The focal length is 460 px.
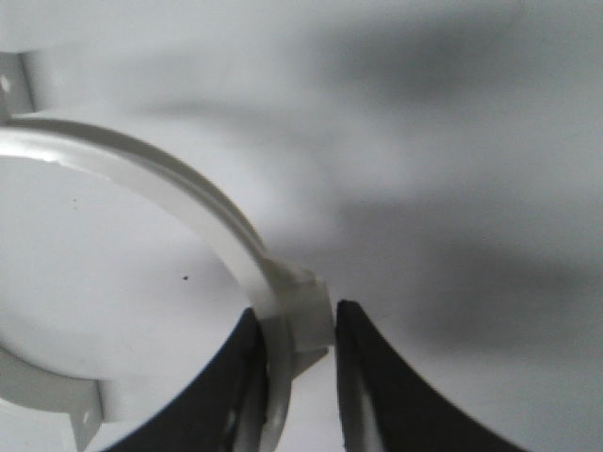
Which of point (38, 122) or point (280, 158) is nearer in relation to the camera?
point (38, 122)

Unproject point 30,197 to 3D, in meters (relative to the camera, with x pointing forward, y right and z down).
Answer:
(0.175, -0.100, -0.007)

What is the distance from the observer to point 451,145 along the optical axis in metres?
0.160

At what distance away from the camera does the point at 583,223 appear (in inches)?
6.41

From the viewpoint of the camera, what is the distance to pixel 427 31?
152 mm

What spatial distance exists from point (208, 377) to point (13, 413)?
0.463 feet

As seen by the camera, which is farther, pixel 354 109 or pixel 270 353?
pixel 354 109

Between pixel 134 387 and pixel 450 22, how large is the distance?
0.178m

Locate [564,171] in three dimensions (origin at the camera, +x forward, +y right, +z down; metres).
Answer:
(0.159, 0.091, -0.015)

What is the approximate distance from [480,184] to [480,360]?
0.067 metres

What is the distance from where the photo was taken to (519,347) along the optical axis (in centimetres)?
17.5

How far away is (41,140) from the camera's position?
9.3 centimetres

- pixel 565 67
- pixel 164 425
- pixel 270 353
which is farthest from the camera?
pixel 565 67

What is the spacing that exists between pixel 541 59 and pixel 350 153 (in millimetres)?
68

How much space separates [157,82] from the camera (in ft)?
0.529

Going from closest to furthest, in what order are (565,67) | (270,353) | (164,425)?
(164,425) → (270,353) → (565,67)

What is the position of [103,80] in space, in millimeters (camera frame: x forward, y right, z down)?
(162, -68, -47)

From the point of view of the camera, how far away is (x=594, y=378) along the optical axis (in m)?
0.175

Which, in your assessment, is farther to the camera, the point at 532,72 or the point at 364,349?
the point at 532,72

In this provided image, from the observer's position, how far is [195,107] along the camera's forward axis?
162mm

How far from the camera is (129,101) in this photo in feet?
0.536

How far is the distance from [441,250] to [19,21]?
0.167 m
